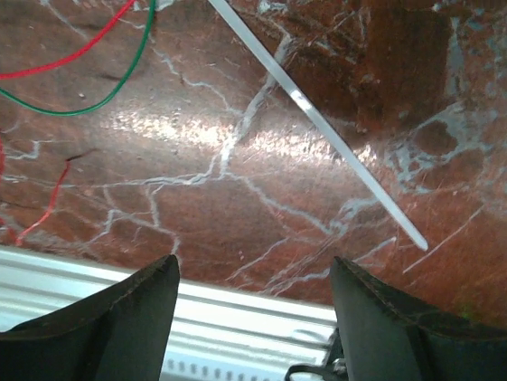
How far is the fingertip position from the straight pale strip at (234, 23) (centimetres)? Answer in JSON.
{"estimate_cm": 10.4}
